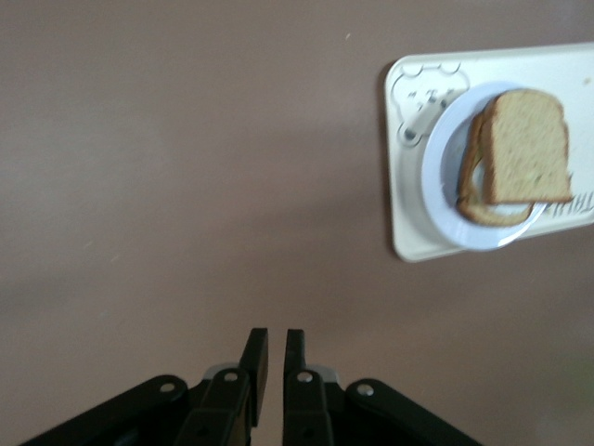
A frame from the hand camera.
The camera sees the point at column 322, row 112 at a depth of 442mm.
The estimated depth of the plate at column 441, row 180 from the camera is 486mm.
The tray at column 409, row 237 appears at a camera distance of 505mm.
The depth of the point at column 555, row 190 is 450mm.
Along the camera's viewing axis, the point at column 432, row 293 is 536mm out.
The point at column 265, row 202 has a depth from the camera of 446mm.
